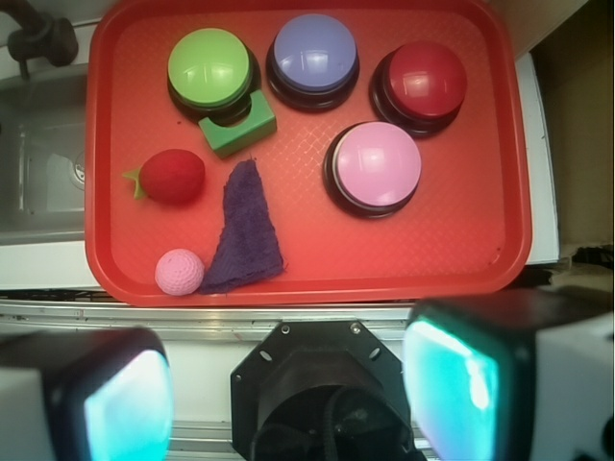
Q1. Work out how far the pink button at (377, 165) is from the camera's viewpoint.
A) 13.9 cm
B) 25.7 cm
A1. B

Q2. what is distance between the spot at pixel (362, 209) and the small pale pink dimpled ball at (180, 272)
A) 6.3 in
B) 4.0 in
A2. A

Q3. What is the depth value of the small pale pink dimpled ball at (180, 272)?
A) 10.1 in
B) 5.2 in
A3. A

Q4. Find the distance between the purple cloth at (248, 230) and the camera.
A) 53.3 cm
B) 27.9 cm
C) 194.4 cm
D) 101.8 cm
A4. B

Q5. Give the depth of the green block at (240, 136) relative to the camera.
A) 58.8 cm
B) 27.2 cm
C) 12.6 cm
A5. B

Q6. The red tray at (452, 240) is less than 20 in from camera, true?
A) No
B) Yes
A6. B

